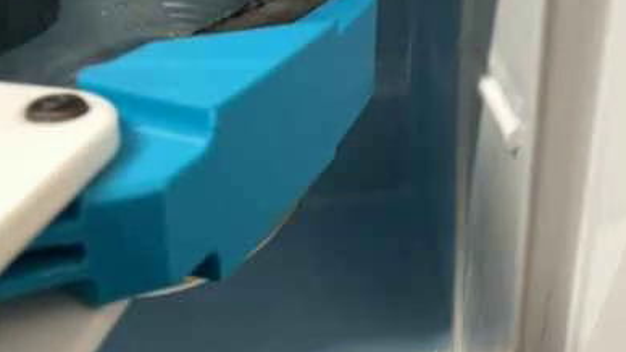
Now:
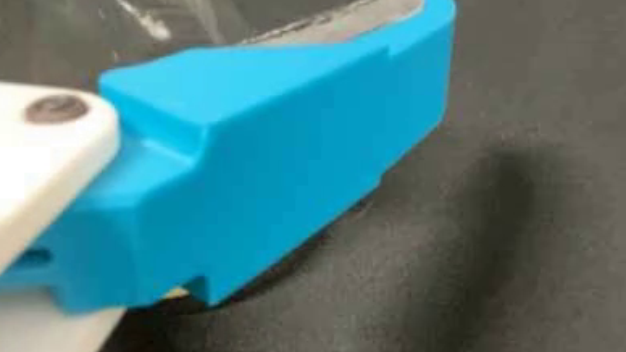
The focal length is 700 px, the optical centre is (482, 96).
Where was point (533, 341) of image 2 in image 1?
out of view
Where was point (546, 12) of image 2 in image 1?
out of view
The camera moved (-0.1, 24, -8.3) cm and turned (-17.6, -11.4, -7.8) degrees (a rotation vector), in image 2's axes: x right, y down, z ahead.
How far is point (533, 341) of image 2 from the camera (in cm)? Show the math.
In image 1: out of view, so can't triangulate
Depth by eye ≈ 18.2 cm
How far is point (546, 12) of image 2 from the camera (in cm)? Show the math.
In image 1: out of view, so can't triangulate
Depth by eye ≈ 27.9 cm
